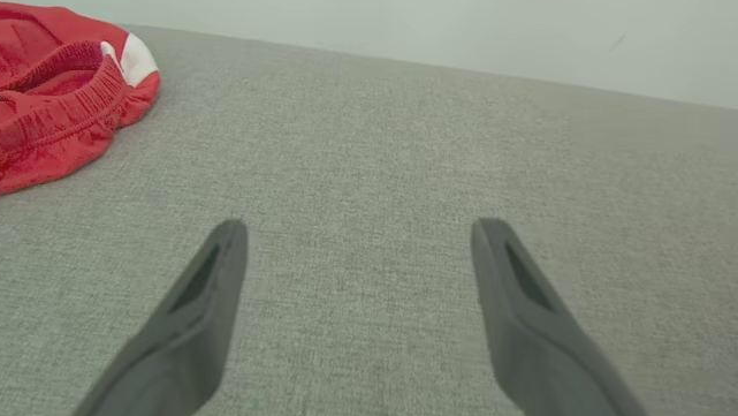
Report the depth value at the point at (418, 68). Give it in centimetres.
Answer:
43.1 cm
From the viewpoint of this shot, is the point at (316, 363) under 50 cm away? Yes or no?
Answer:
Yes
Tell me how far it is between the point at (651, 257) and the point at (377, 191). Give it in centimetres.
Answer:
13.2 cm
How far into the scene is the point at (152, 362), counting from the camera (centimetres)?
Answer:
7.4 cm
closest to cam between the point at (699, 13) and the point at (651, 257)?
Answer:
The point at (651, 257)
